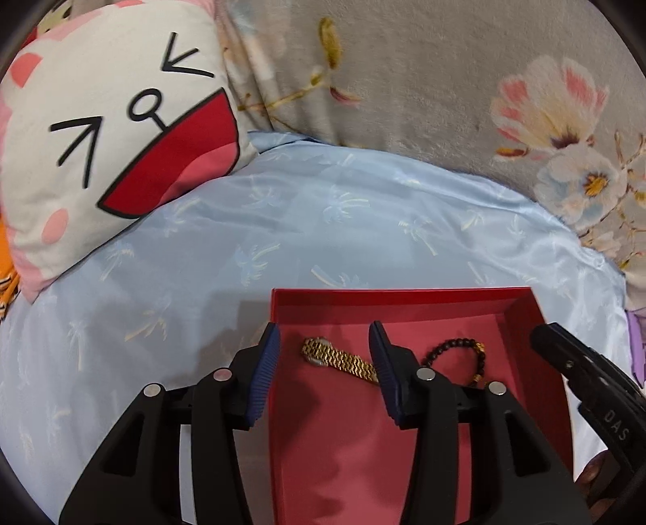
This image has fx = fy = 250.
the point at (389, 291) z-depth: 16.0 cm
3D dist the point at (377, 274) to the point at (200, 183): 21.4 cm
depth order the point at (302, 141) vs the point at (474, 254) - farther: the point at (302, 141)
